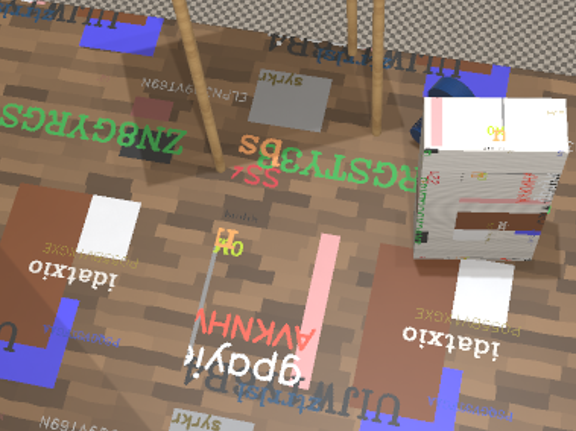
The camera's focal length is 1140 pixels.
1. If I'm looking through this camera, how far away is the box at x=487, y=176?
About 28.6 inches
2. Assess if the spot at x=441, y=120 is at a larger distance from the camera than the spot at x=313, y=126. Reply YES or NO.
NO
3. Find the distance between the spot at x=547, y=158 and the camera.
About 27.6 inches
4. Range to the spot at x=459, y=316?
About 32.9 inches
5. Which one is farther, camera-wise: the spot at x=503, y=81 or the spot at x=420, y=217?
The spot at x=503, y=81
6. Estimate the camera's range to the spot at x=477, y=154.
About 27.6 inches
